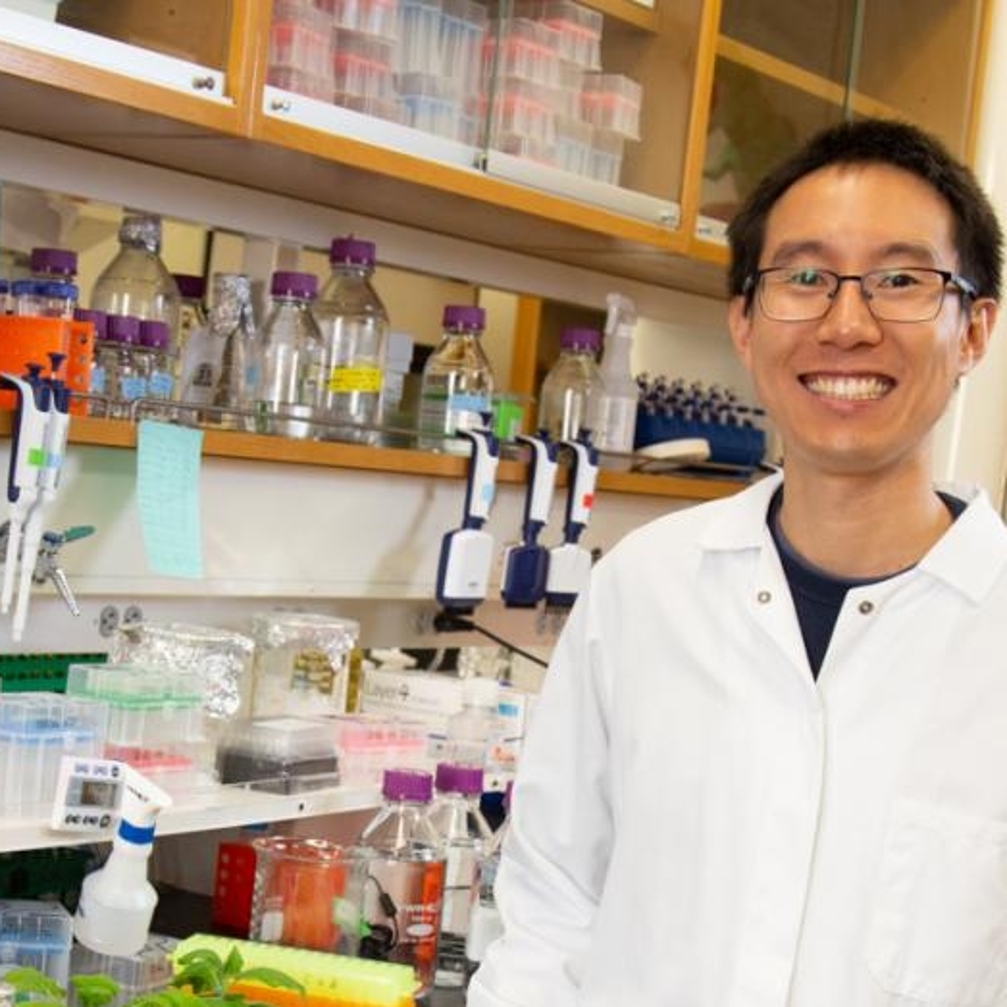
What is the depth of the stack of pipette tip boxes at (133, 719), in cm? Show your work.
Edge pixels: (68, 696), (204, 696)
Physical size ≈ 14.9 cm
Size in the image = 204 - 68 = 136 px
Focal length ≈ 2050 px
Distance = focal length × physical size / size in the image = 2050 × 14.9 / 136 = 224.6 cm
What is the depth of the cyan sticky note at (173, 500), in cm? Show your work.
Edge pixels: (169, 422), (168, 577)
Physical size ≈ 18.0 cm
Size in the image = √((169 - 168)² + (577 - 422)²) = 155 px
Distance = focal length × physical size / size in the image = 2050 × 18.0 / 155 = 238.1 cm
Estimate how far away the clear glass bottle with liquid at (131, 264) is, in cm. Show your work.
Edge pixels: (135, 213), (136, 320)
Physical size ≈ 13.2 cm
Size in the image = √((136 - 135)² + (320 - 213)²) = 107 px
Distance = focal length × physical size / size in the image = 2050 × 13.2 / 107 = 252.9 cm
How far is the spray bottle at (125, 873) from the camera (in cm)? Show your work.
Edge pixels: (149, 779), (104, 956)
Physical size ≈ 17.8 cm
Size in the image = √((149 - 104)² + (956 - 779)²) = 183 px
Distance = focal length × physical size / size in the image = 2050 × 17.8 / 183 = 199.4 cm
